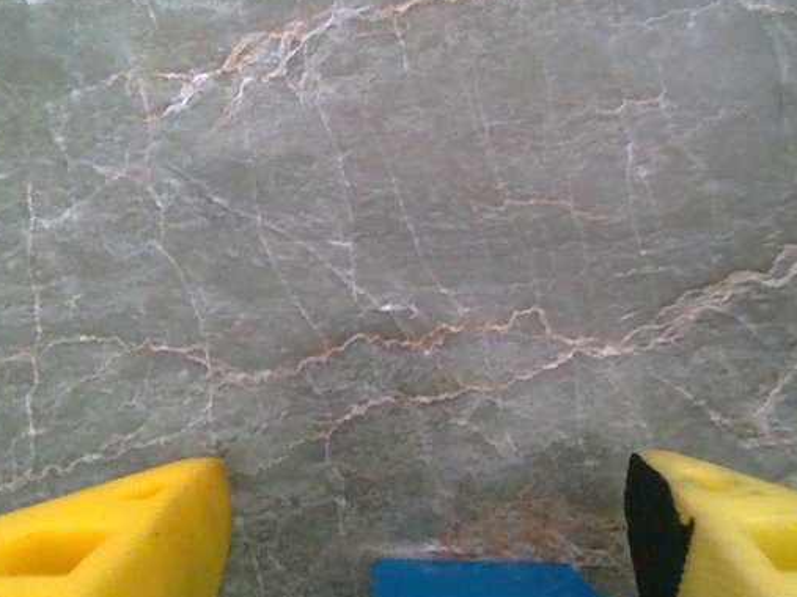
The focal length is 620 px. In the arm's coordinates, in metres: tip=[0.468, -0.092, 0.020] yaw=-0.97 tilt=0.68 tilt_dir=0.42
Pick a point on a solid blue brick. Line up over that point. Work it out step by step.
Solid blue brick: pixel (420, 594)
Spot straight below the gripper: (428, 482)
Gap right in the image ≈ -0.003 m
Gap up in the image ≈ -0.012 m
Image right, in the arm's axes = (cos(yaw), sin(yaw)) = (cos(-0.97), sin(-0.97)) = (0.565, -0.825)
Image up, in the arm's axes = (-sin(yaw), cos(yaw)) = (0.825, 0.565)
Move = gap right · image right + gap up · image up = -0.003 · (0.565, -0.825) + (-0.012) · (0.825, 0.565) = (-0.012, -0.004) m
Goal = tip + move = (0.468, -0.092) + (-0.012, -0.004) = (0.456, -0.096) m
Length of the move = √((-0.012)² + (-0.004)²) = 0.013 m
Lined up before the move (within 0.02 m)? 0.013 < 0.02, so yes
